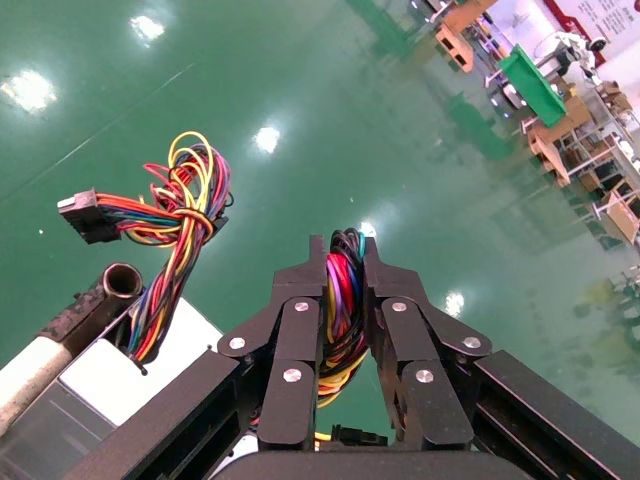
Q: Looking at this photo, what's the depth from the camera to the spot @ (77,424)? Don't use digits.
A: twenty-two centimetres
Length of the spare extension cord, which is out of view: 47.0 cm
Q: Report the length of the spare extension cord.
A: The spare extension cord is 47.0 cm long.
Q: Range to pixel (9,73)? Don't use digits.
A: one hundred thirty-five centimetres
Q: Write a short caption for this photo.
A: Robot gripper handling colorful wire harnesses
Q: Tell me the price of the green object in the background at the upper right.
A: Can't tell from the photo.
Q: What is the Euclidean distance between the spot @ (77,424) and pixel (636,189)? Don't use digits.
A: six hundred seventy-two centimetres
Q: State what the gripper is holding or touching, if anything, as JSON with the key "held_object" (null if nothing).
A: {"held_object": "bundle of multicolored wires"}
